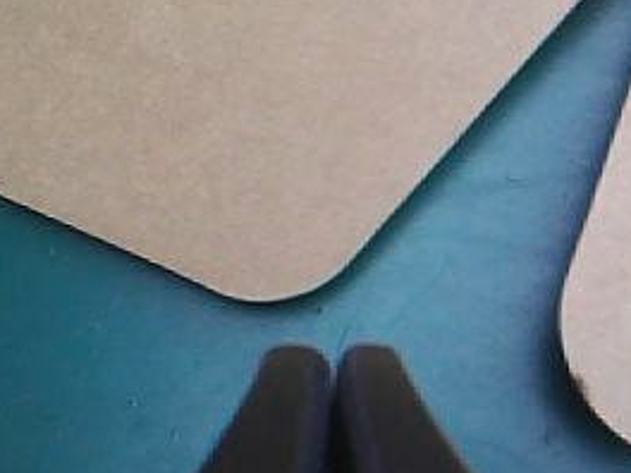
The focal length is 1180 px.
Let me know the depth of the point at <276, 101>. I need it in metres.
about 0.203 metres
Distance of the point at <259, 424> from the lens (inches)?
about 4.0 inches
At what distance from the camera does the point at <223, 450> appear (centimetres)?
about 9.7 centimetres
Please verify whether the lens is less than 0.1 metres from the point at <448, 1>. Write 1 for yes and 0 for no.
0
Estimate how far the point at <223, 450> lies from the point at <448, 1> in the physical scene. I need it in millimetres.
about 121 millimetres
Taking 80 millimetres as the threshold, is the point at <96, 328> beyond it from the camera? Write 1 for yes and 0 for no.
1
